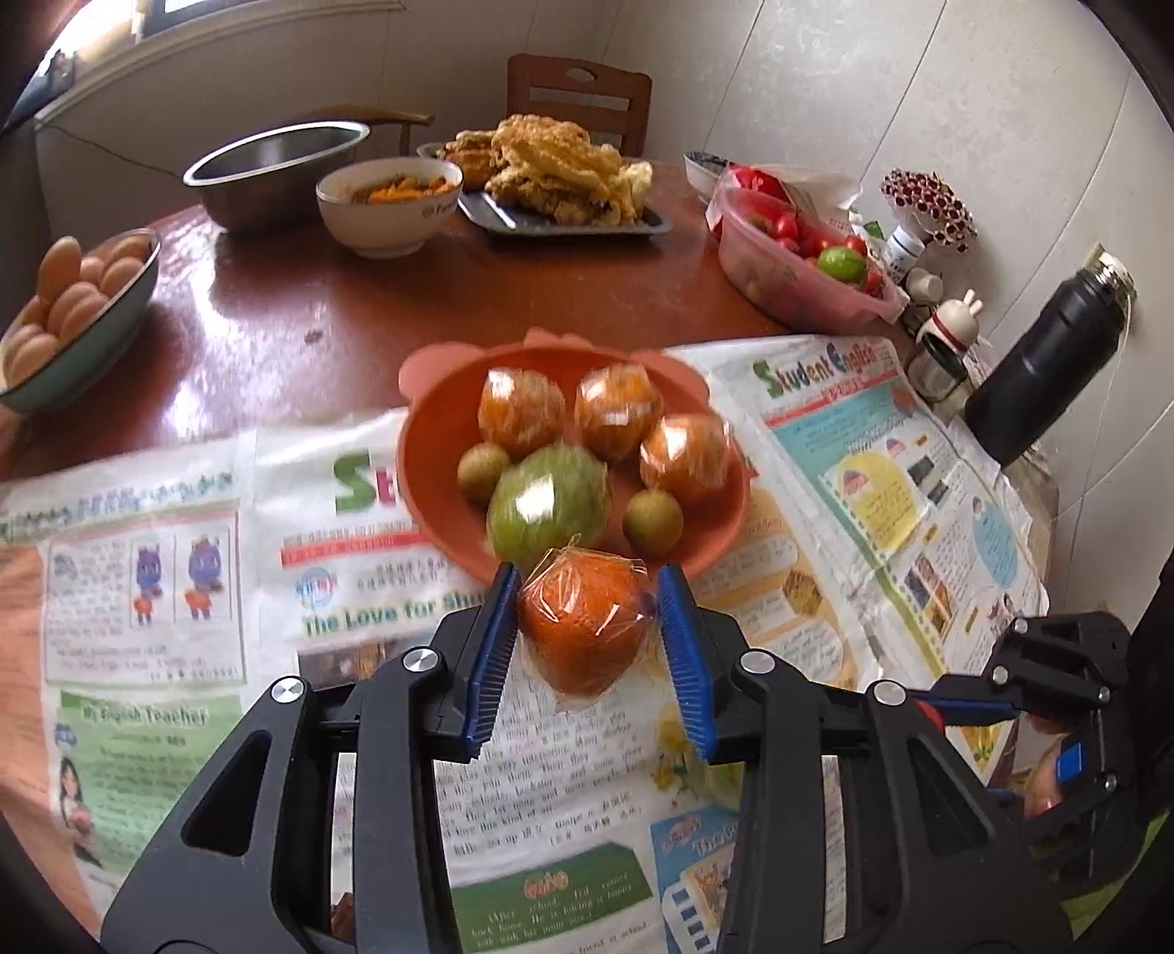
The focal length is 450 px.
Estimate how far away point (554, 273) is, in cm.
32.6
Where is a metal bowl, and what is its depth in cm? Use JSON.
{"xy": [258, 183], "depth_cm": 23.1}
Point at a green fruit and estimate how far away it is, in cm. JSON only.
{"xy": [548, 501], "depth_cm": 14.9}
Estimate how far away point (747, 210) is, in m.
0.41
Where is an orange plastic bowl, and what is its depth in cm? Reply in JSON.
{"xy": [442, 379], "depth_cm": 19.6}
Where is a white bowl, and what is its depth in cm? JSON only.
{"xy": [393, 230], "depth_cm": 26.0}
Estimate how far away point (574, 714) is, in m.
0.15
